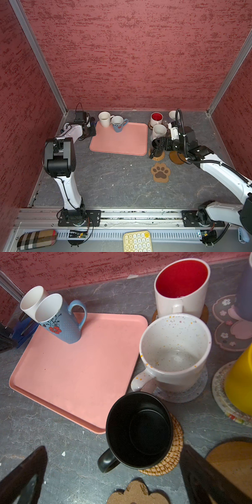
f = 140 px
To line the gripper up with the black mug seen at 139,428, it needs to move five centimetres to the right.
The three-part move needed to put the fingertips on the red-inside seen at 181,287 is fourteen centimetres to the right, ten centimetres up and twenty-six centimetres forward.
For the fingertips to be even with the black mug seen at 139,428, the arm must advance twelve centimetres.
